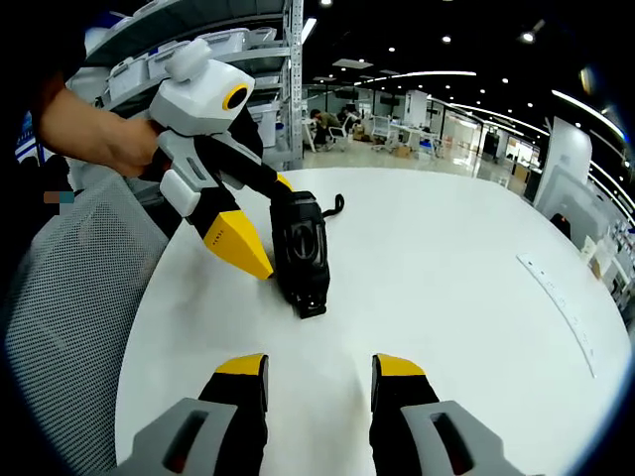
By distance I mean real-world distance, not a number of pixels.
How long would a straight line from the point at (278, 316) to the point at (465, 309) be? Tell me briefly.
Just about 19.3 centimeters.
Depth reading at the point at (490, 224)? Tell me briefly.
The point at (490, 224) sits about 33.4 centimeters away.
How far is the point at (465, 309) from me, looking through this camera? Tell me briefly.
Roughly 17.9 centimeters from the viewpoint.
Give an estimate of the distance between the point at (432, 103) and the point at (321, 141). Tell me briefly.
Estimated: 369.3 centimeters.
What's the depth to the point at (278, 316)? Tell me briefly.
Close to 18.1 centimeters.
